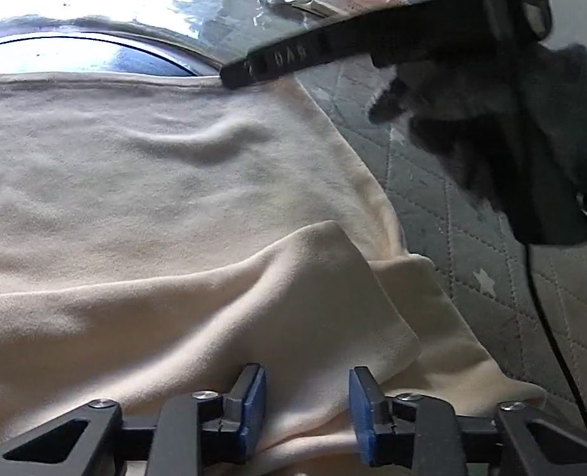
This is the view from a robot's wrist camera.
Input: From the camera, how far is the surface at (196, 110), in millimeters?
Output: 302 mm
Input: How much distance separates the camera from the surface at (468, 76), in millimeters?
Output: 189 mm
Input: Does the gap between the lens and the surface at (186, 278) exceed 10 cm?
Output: Yes
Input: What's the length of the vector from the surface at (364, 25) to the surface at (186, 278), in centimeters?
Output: 13.1 cm
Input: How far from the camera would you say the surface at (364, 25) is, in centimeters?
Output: 19.2 cm
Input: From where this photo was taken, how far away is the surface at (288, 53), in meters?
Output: 0.215 m
